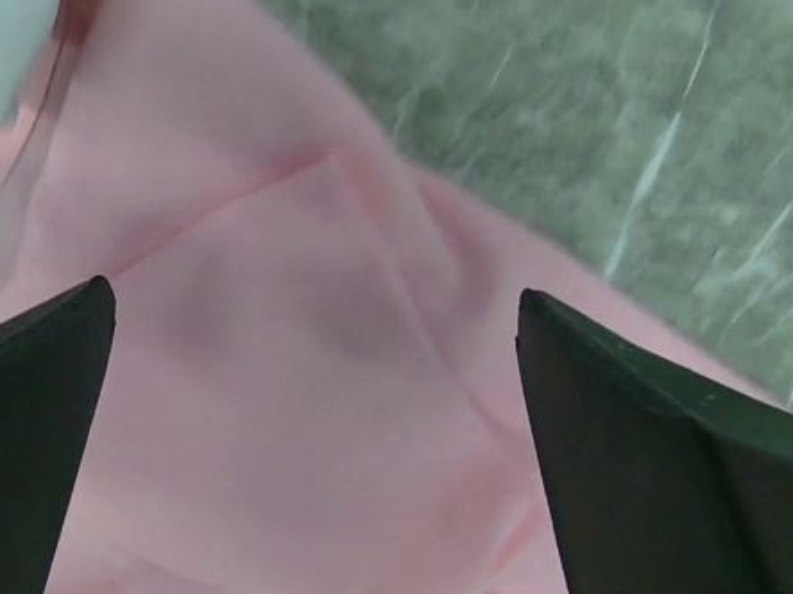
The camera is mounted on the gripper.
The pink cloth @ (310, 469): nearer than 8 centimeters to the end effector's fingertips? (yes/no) No
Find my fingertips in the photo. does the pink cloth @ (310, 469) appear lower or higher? Lower
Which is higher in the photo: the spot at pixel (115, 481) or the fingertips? The fingertips
